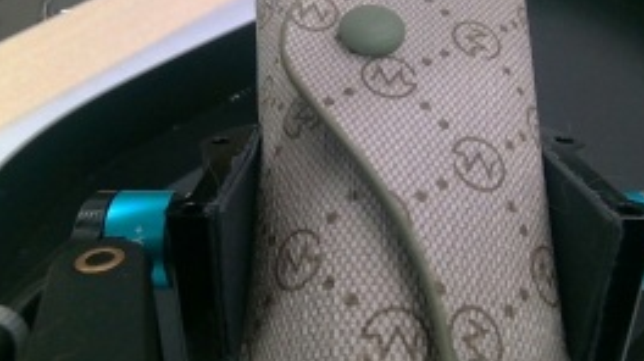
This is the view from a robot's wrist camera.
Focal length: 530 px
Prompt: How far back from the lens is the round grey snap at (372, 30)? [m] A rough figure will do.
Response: 0.09 metres, roughly.

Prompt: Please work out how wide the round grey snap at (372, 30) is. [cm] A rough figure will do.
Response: I'd say 1 centimetre.

